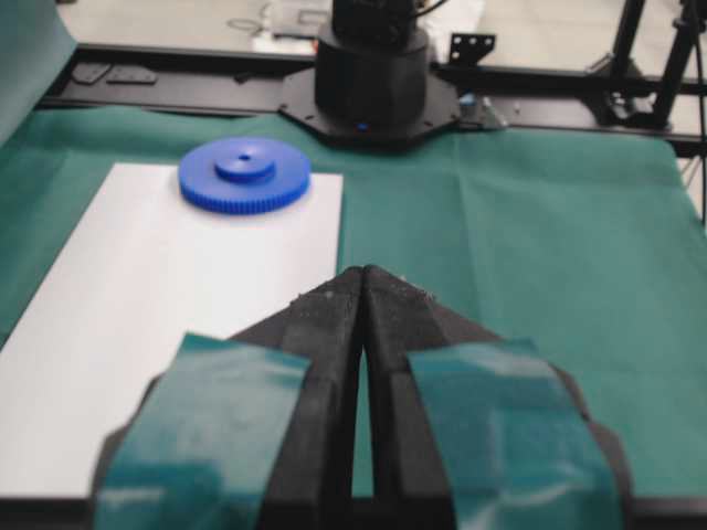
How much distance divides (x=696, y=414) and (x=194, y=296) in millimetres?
354

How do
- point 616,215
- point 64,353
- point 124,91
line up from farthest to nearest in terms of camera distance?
point 124,91
point 616,215
point 64,353

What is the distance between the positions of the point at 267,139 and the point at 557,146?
30.4 cm

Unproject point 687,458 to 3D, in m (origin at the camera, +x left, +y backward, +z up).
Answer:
(-0.210, -0.424, -0.120)

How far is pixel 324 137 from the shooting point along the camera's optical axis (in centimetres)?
73.8

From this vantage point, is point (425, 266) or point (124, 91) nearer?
point (425, 266)

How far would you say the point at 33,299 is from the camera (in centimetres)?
51.3

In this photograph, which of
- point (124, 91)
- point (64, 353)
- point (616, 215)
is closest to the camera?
point (64, 353)

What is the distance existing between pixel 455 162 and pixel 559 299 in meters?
0.224

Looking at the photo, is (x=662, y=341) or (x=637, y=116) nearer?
(x=662, y=341)

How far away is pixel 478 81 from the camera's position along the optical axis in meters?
0.917

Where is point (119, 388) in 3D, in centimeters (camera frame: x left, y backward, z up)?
(14.0, -44.5, -8.1)

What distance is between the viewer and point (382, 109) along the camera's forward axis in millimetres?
745

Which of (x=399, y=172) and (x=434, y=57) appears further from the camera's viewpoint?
(x=434, y=57)

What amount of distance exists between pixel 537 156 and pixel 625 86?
0.274 m

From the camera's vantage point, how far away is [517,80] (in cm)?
91.7

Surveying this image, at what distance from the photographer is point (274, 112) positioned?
805 millimetres

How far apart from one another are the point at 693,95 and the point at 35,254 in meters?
0.825

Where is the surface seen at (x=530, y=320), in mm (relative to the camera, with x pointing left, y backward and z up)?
(-141, -523, -45)

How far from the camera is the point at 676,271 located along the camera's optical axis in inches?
23.05

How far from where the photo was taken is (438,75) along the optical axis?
921 millimetres

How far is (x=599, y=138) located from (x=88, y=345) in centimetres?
56.4

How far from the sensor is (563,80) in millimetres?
915
